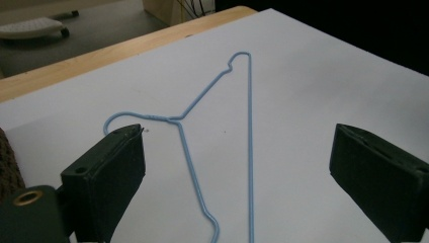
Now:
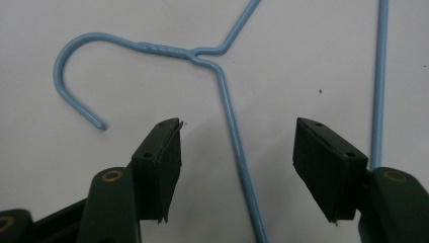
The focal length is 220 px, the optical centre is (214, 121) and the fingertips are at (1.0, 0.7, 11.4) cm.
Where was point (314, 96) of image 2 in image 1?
[222, 134]
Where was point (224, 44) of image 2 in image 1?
[183, 114]
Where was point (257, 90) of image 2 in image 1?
[197, 133]
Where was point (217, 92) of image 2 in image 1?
[178, 134]
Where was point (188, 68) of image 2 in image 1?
[166, 125]
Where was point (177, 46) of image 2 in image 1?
[162, 115]
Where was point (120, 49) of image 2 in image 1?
[135, 117]
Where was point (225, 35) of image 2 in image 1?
[184, 110]
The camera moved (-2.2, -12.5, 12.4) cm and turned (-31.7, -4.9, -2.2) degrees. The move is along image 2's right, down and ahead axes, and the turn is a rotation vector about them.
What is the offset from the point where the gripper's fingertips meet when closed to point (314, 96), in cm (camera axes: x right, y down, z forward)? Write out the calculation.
Match in image 1: (222, 134)
Lens distortion: small
With the camera's turn undone = (222, 134) rotated by (31.7, 4.9, 2.2) degrees = (246, 3)
Parallax in y = 3 - 96 = -93 px
Pixels from centre = 3 - 121 = -118 px
Depth = (focal length * move down - pixels from centre * move ahead) / parallax = (220 * (-12.5) - (-118) * 12.4) / (-93) = (-2750 - (-1463.2)) / (-93) = -1286.8 / (-93) = 13.8 cm
Right of the camera = (x - centre x) * depth / focal length = (314 - 214) * 13.8 / 220 = 6.3 cm
Down from the camera = (y - centre y) * depth / focal length = (96 - 121) * 13.8 / 220 = -1.6 cm
From the fingertips = (right, down, depth) - fingertips = (6.3, -1.6, 13.8) - (1.0, 0.7, 11.4) = (5.3, -2.3, 2.4) cm
Is that point where the fingertips would close? no
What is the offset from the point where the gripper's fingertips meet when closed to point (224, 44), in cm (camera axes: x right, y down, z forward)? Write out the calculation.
Match in image 1: (183, 114)
Lens distortion: small
With the camera's turn undone = (183, 114) rotated by (31.7, 4.9, 2.2) degrees = (201, -25)
Parallax in y = -25 - 44 = -69 px
Pixels from centre = -25 - 121 = -146 px
Depth = (focal length * move down - pixels from centre * move ahead) / parallax = (220 * (-12.5) - (-146) * 12.4) / (-69) = (-2750 - (-1810.4)) / (-69) = -939.6 / (-69) = 13.6 cm
Right of the camera = (x - centre x) * depth / focal length = (224 - 214) * 13.6 / 220 = 0.6 cm
Down from the camera = (y - centre y) * depth / focal length = (44 - 121) * 13.6 / 220 = -4.8 cm
From the fingertips = (right, down, depth) - fingertips = (0.6, -4.8, 13.6) - (1.0, 0.7, 11.4) = (-0.4, -5.5, 2.2) cm
Is that point where the fingertips would close? no
